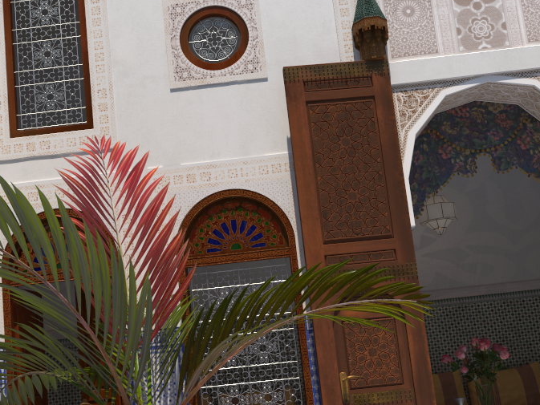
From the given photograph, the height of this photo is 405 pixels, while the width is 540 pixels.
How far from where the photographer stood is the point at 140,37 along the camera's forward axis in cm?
409

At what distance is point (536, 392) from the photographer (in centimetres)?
555

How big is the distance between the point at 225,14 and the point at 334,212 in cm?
132

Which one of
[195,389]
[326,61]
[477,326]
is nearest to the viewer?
[195,389]

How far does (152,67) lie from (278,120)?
78 centimetres

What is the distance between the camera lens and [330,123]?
385 cm

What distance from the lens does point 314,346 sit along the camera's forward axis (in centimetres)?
356

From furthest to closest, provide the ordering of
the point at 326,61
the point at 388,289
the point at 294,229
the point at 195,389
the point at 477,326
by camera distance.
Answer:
the point at 477,326, the point at 326,61, the point at 294,229, the point at 388,289, the point at 195,389

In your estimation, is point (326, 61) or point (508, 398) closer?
point (326, 61)

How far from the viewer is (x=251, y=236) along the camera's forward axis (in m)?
3.81

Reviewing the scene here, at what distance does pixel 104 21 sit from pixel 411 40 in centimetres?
173

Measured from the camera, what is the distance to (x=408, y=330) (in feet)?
11.8

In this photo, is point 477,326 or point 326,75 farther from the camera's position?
point 477,326

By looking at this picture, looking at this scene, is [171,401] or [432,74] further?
[432,74]

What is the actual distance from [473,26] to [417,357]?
6.14 feet

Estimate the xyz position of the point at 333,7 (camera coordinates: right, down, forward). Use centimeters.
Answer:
(35, -109, 413)

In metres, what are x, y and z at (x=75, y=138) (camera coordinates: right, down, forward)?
(-1.08, -0.36, 3.94)

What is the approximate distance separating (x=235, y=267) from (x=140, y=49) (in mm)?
2498

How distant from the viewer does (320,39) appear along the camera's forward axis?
13.4 ft

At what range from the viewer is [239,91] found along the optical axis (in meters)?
4.00

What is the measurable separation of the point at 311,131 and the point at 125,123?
1038mm

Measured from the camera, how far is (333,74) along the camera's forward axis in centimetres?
392

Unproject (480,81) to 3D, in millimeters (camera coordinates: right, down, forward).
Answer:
(1148, -654, 4003)
